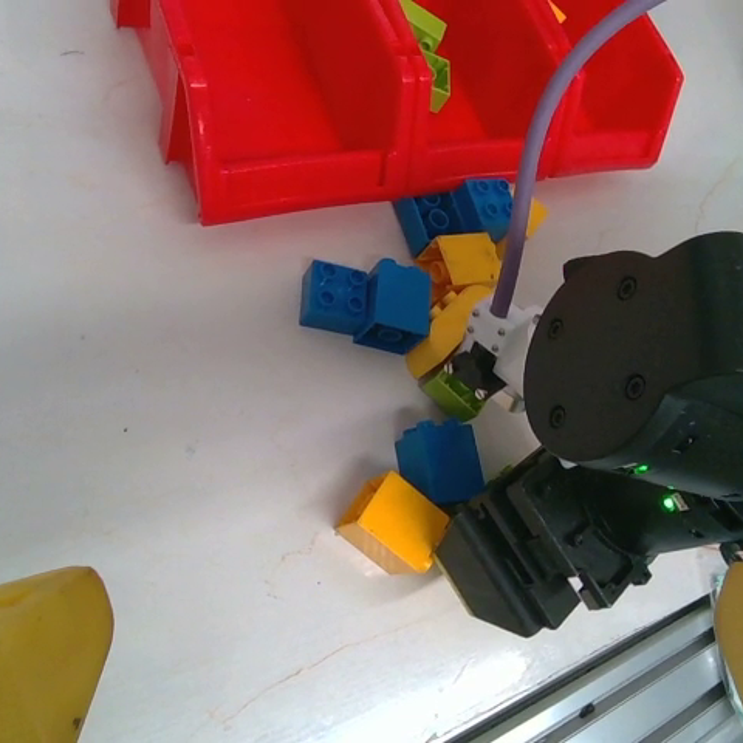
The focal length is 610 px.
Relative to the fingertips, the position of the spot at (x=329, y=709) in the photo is lower.
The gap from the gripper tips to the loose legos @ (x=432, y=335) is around 10 in.
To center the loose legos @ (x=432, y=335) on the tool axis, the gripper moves 1 in right and 2 in down.
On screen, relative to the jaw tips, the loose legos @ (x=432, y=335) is higher.
